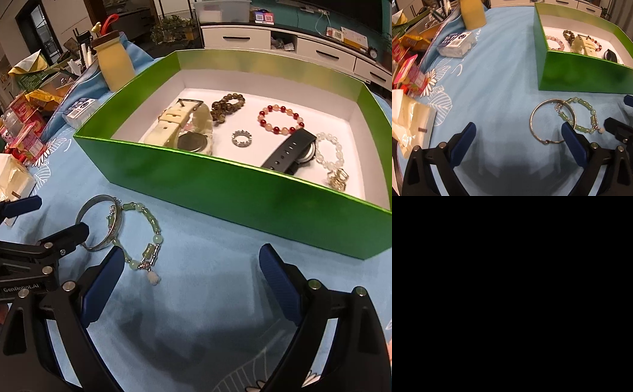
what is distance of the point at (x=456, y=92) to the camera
0.159m
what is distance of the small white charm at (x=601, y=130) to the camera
0.112m
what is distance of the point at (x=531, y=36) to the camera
0.211m
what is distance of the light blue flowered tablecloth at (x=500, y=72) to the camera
0.170m
